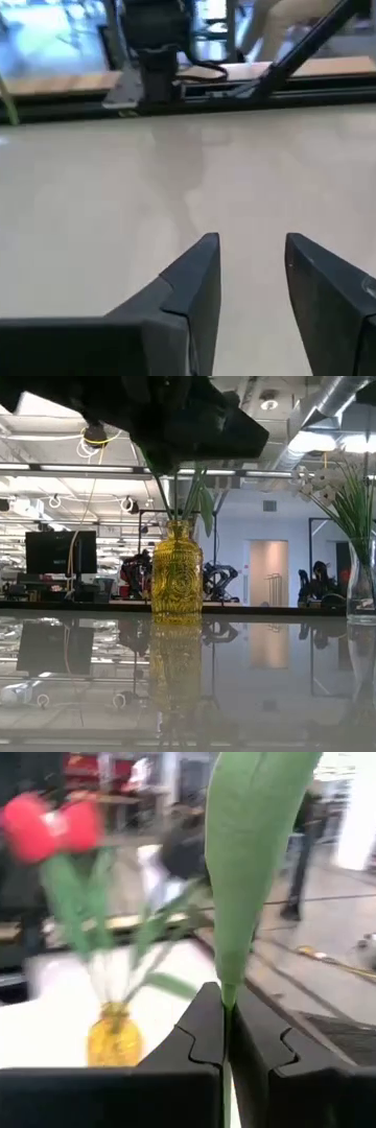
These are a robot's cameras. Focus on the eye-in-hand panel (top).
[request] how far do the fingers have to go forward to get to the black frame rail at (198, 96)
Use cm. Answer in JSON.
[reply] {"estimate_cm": 41.1}
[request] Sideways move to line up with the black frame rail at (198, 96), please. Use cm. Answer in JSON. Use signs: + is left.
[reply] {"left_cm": 4.4}
